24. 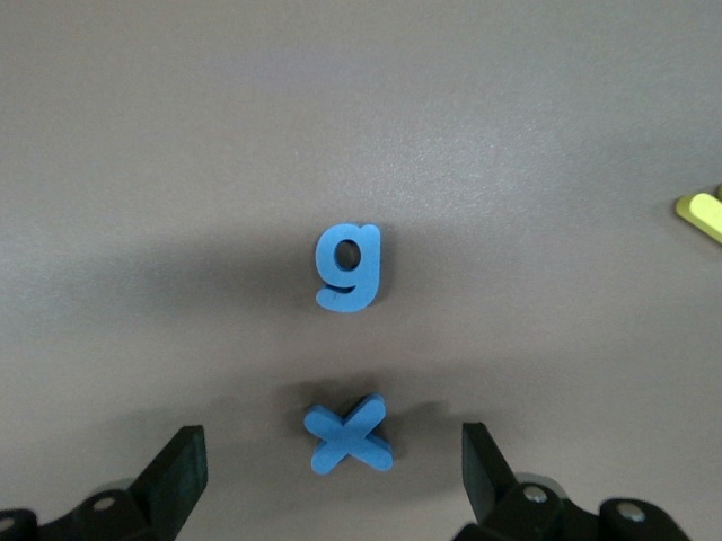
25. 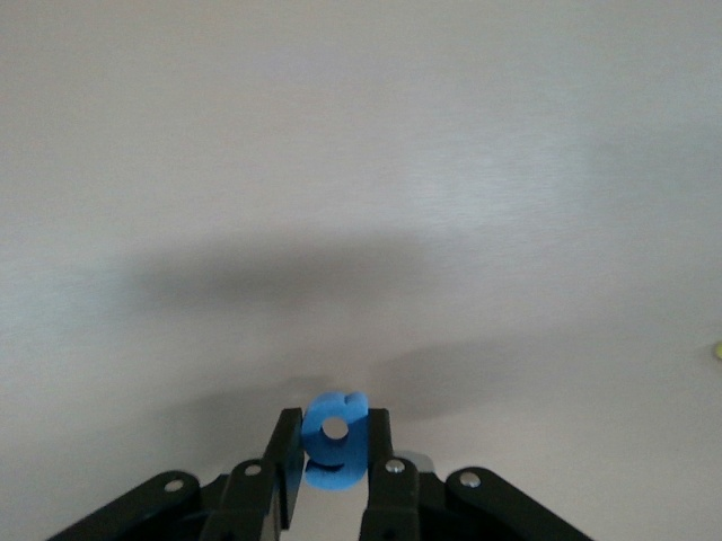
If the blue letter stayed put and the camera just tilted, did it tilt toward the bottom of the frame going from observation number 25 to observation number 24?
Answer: Yes.
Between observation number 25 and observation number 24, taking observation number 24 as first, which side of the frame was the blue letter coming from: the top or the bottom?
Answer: The top.
